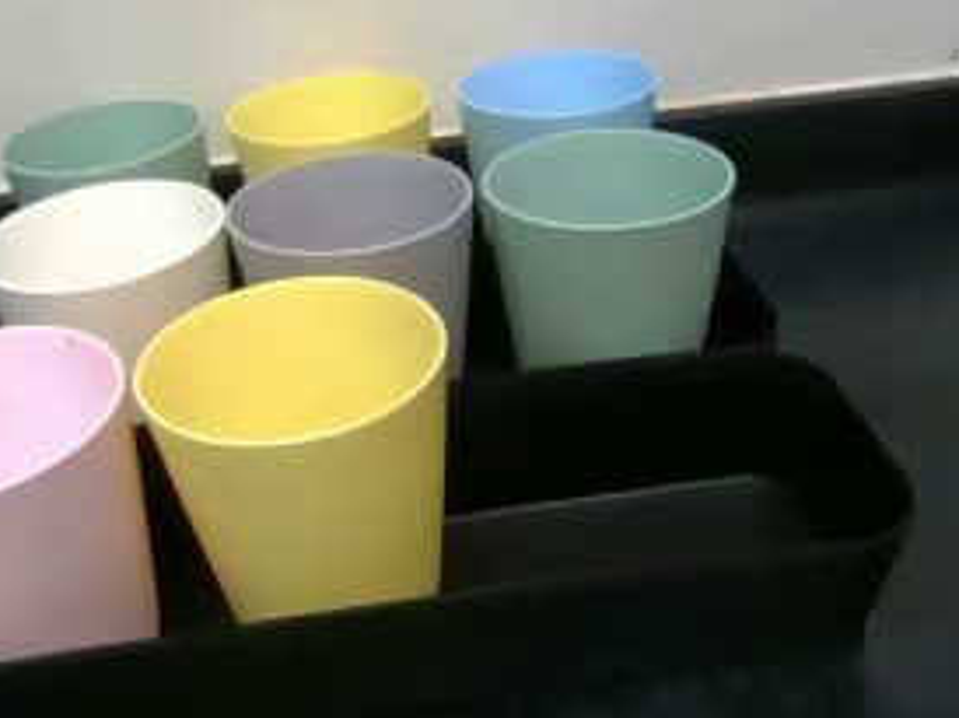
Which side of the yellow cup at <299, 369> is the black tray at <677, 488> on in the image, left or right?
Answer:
Right
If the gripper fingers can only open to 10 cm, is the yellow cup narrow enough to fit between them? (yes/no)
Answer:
Yes
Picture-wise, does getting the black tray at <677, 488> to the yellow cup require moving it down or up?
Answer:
Up
